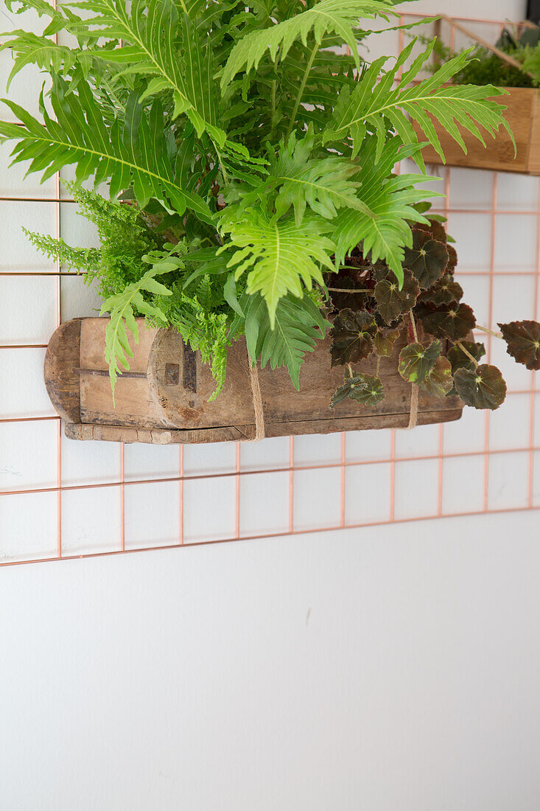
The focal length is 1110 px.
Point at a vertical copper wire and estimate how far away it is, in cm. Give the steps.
Location: (58, 323)
Edge pixels: (58, 172), (58, 554)
Span in the image = 554 - 172 = 382 px
Real span ~ 31.0 cm
Distance = focal length * real span / span in the image = 1110 * 31.0 / 382 = 90.1 cm
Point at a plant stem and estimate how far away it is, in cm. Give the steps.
Location: (301, 91)
Edge pixels: (285, 143), (317, 42)
Span in the image = sqrt((317 - 285)**2 + (143 - 42)**2) = 106 px
Real span ~ 6.9 cm
Distance = focal length * real span / span in the image = 1110 * 6.9 / 106 = 72.3 cm
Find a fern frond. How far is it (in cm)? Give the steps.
Location: (415, 104)
Edge pixels: (336, 108), (502, 105)
Span in the image = sqrt((502 - 336)**2 + (108 - 105)**2) = 166 px
Real span ~ 10.8 cm
Distance = focal length * real span / span in the image = 1110 * 10.8 / 166 = 72.2 cm
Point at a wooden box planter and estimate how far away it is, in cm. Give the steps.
Location: (191, 383)
Edge pixels: (45, 376), (460, 408)
Span in the image = sqrt((460 - 45)**2 + (408 - 376)**2) = 416 px
Real span ~ 29.7 cm
Distance = focal length * real span / span in the image = 1110 * 29.7 / 416 = 79.2 cm
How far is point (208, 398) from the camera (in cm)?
75.5
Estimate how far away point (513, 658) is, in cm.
110.3
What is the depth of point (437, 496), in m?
1.06
